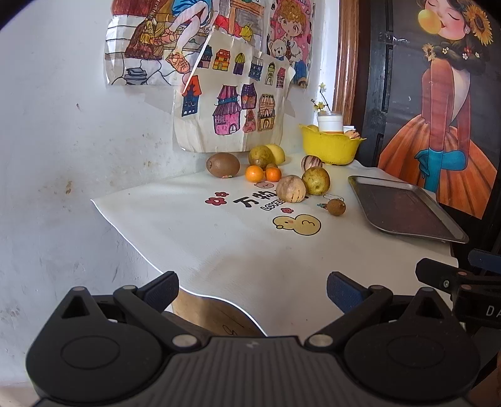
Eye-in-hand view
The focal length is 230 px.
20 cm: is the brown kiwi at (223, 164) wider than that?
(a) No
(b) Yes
(a)

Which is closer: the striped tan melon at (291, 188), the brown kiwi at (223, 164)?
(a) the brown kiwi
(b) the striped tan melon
(b)

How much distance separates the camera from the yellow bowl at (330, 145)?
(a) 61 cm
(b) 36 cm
(a)

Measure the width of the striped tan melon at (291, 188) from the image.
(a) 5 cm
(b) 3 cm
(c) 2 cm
(a)

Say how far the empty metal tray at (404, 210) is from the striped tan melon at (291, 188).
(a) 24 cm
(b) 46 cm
(a)

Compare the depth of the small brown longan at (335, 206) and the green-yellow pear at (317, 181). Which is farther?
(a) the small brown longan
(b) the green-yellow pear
(b)

